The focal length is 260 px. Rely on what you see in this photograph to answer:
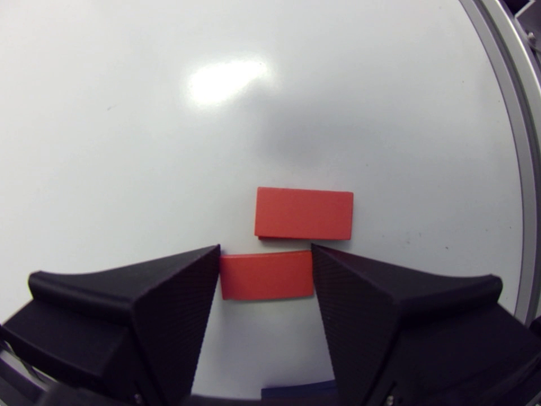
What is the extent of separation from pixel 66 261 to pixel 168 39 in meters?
0.151

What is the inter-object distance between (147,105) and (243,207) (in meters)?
0.077

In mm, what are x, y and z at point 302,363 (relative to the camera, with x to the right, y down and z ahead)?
(17, 86, 116)

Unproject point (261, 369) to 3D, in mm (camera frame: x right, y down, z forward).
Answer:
(-4, 90, 117)

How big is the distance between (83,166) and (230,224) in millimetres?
96

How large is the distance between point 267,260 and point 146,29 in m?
0.160

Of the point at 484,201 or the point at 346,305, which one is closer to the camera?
the point at 346,305

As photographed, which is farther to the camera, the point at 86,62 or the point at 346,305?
the point at 86,62

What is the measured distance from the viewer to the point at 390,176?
0.386ft

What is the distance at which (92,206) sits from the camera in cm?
12.0

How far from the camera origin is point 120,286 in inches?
2.31

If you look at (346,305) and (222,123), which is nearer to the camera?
(346,305)

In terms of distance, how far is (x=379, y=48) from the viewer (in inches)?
4.69

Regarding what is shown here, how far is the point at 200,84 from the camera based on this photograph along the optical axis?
0.394 feet

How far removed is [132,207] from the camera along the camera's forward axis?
0.391ft

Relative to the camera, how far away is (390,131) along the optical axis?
0.118 meters

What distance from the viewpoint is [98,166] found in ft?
0.394

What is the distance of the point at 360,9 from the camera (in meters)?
0.120

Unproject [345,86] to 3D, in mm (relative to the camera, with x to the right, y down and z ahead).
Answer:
(40, -60, 119)

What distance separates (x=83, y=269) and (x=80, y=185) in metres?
0.051

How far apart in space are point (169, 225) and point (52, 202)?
91 millimetres
